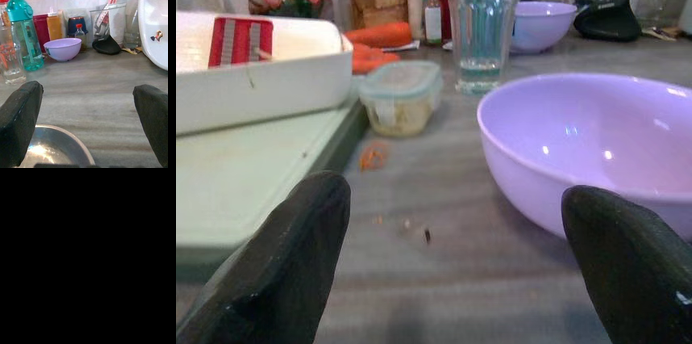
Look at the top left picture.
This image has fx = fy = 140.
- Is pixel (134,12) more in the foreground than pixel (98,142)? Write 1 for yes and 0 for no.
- 0
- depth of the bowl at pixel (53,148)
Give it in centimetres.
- Close to 16.0 cm.
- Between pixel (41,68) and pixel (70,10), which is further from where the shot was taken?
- I think pixel (70,10).
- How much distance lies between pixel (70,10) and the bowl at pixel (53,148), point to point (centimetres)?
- About 58.5 cm, straight-line.
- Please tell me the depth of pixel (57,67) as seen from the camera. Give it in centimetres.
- It's roughly 46.1 cm from the lens.
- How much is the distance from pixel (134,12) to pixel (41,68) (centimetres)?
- Roughly 38.8 cm in a straight line.
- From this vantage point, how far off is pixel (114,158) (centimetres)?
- The camera is 16.8 cm from pixel (114,158).
